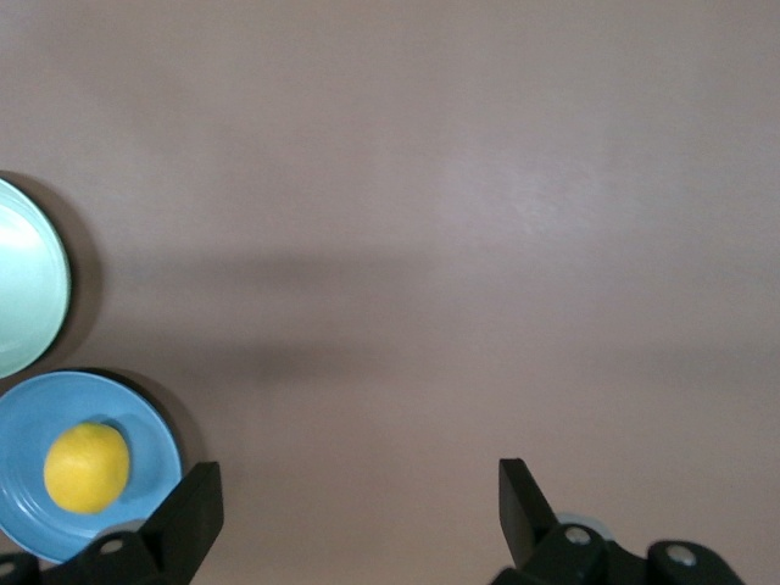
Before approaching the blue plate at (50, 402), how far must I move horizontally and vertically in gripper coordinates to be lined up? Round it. 0.32 m left, 0.08 m down
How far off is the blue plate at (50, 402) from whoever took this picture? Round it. 0.45 m
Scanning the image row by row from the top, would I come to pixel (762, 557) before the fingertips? no
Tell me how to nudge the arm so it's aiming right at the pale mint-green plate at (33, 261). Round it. 0.32 m left, 0.06 m up
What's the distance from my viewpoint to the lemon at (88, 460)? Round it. 0.41 m
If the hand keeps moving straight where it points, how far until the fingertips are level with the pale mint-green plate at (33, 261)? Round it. 0.28 m
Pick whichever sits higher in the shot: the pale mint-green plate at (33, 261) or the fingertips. the pale mint-green plate at (33, 261)
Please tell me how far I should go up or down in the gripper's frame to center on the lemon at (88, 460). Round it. 0.11 m down
